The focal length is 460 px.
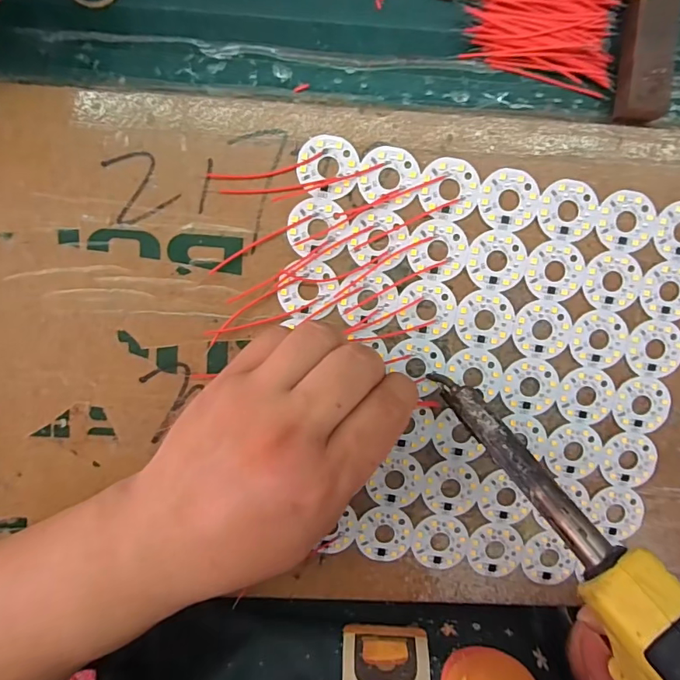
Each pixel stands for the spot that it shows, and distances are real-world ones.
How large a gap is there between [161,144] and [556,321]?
21.9cm

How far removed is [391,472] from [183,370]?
0.12m

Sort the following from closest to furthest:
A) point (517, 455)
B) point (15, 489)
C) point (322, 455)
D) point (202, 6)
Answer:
point (322, 455) < point (517, 455) < point (202, 6) < point (15, 489)

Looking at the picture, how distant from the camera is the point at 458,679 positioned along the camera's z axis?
0.735 feet

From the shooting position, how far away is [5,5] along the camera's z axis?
0.731 ft

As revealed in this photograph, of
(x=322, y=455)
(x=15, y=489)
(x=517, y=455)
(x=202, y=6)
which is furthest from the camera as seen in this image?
(x=15, y=489)

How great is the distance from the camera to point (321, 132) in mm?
225

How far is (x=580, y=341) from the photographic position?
23.8 centimetres

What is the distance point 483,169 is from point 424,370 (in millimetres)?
106

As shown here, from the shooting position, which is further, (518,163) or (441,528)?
(441,528)

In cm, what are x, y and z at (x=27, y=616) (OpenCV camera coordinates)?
(-12.2, 10.8, 18.9)

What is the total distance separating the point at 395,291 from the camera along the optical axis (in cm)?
23.5

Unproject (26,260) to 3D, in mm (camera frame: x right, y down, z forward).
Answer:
(-156, -40, 234)

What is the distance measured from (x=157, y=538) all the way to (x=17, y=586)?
0.06 meters

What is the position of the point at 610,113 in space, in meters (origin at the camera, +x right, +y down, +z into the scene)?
(0.137, -0.115, 0.226)

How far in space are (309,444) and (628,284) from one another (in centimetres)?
18.5

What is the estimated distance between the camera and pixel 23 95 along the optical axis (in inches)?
8.87

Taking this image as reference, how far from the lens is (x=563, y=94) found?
226 millimetres

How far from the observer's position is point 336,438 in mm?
174

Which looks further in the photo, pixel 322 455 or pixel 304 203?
pixel 304 203

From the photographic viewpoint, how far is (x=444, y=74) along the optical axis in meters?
0.22

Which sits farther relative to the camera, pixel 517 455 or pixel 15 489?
pixel 15 489

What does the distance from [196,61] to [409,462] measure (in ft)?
0.76
